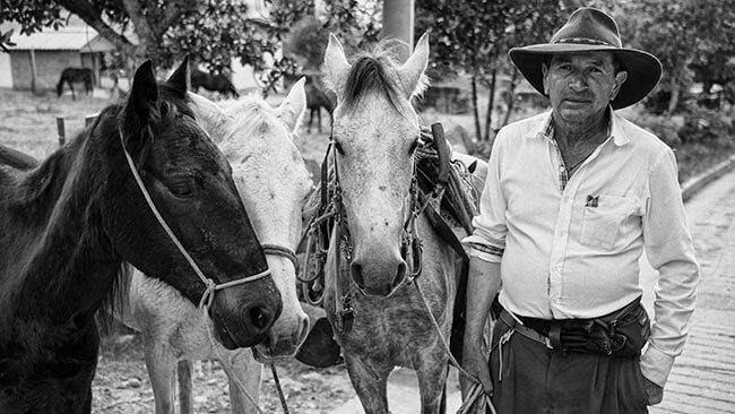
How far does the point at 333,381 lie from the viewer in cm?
503

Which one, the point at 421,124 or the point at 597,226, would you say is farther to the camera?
the point at 421,124

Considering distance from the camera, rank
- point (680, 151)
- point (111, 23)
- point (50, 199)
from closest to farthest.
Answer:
point (50, 199) → point (111, 23) → point (680, 151)

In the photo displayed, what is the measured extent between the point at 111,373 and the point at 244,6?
3165 millimetres

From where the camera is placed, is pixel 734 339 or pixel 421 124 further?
pixel 734 339

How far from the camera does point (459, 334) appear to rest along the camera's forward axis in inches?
138

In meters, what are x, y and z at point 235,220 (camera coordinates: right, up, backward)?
(-0.39, -0.04, -1.97)

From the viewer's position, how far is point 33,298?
211 centimetres

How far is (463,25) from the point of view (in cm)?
715

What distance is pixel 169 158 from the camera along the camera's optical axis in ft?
6.36

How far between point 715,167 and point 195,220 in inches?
602

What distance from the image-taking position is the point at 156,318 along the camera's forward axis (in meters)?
3.11

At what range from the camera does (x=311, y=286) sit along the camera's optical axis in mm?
3418

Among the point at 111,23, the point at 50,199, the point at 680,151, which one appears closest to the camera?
the point at 50,199

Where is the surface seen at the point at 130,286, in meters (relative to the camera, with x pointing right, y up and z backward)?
(-1.15, -0.39, -3.23)

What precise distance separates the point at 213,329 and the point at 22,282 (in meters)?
0.63

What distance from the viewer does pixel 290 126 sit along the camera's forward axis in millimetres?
3008

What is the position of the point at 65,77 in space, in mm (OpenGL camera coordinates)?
(-10701, 4580, -23578)

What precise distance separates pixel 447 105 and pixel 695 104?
8.08 metres

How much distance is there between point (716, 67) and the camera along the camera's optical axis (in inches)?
711

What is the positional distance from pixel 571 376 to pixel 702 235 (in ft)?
27.0

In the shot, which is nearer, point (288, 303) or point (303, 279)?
point (288, 303)

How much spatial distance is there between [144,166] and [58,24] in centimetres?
390
